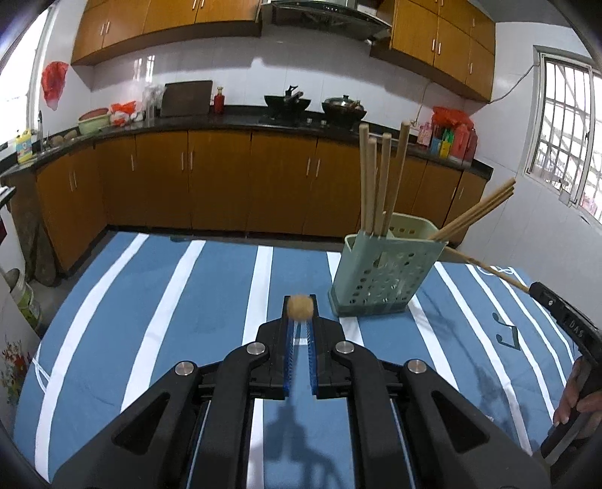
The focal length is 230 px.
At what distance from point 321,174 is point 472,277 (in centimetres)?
108.4

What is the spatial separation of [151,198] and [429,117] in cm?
239.7

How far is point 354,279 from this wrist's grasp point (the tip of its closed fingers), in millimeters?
169

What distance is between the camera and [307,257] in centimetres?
43.4

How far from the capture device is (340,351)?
0.075 metres

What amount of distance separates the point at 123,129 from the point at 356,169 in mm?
1555

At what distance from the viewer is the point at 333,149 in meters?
1.291

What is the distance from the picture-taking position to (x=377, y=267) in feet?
0.902

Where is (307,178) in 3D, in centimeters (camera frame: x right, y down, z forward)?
(4.5, -40.0, 137.7)

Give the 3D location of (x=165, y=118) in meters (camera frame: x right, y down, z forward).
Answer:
(-0.998, -0.932, 1.329)

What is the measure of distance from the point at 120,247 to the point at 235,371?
445 mm

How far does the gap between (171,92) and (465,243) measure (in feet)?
9.419

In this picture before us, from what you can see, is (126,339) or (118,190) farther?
(118,190)

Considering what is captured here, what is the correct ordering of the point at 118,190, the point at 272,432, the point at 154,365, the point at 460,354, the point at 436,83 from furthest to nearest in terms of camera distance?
the point at 436,83 → the point at 118,190 → the point at 460,354 → the point at 154,365 → the point at 272,432

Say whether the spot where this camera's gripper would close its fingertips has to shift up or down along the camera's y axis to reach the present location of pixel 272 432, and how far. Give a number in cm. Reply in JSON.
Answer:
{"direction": "down", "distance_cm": 15.5}

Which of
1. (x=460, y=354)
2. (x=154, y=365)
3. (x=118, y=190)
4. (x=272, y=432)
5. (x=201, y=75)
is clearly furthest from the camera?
(x=201, y=75)

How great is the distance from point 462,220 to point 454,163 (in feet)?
5.350

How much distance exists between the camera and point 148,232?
1444mm

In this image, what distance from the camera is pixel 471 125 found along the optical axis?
58.69 inches

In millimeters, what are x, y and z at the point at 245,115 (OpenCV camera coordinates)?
(-395, -931, 1468)

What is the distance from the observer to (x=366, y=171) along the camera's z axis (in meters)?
0.185

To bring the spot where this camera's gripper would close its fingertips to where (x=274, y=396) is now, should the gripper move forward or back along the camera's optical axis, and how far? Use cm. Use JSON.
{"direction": "back", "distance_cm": 6.7}

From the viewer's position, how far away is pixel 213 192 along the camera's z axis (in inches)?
53.03

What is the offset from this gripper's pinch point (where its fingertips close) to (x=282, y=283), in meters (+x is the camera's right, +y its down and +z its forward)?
(-0.028, 0.028, 0.235)

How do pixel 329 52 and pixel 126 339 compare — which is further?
pixel 329 52

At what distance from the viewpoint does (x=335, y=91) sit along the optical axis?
154.8 centimetres

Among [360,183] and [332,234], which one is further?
[332,234]
